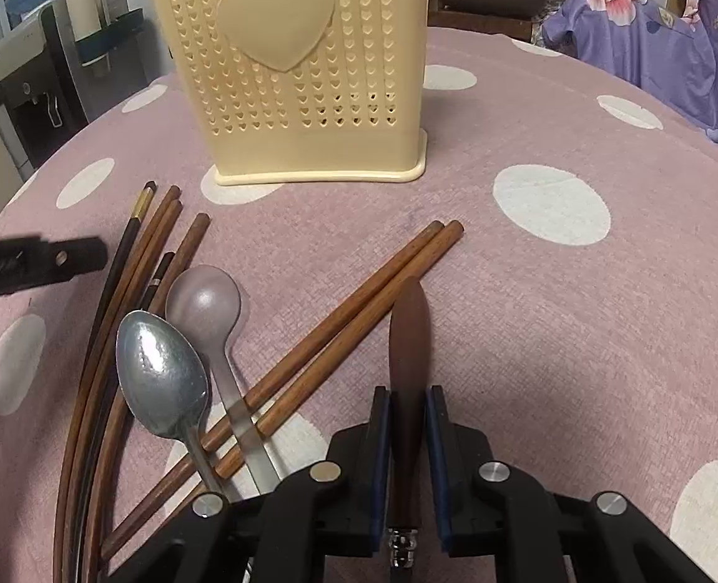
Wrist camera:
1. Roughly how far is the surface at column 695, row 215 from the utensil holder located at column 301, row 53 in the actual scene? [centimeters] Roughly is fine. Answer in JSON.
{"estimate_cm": 25}
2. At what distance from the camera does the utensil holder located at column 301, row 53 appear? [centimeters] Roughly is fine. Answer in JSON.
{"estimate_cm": 15}
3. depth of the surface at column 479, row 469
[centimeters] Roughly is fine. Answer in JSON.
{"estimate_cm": 7}
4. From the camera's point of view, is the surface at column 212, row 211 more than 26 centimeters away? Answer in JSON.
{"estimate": false}
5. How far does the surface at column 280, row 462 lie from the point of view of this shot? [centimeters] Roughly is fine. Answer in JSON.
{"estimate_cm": 12}
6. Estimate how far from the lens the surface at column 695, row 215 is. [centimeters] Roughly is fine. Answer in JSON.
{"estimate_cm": 17}
